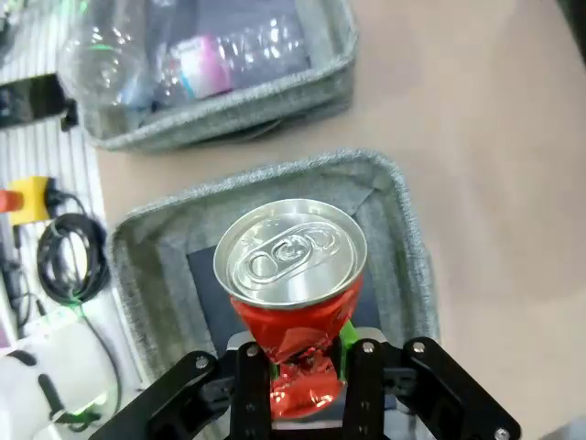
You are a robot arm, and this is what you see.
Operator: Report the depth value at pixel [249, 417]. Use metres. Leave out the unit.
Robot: 0.08
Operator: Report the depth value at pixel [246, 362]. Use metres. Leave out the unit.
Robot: 0.11
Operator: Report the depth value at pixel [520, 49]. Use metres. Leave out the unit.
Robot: 0.27
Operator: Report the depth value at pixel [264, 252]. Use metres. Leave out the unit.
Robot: 0.11
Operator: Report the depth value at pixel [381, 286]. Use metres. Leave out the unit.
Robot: 0.28
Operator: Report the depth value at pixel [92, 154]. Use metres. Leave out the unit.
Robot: 0.45
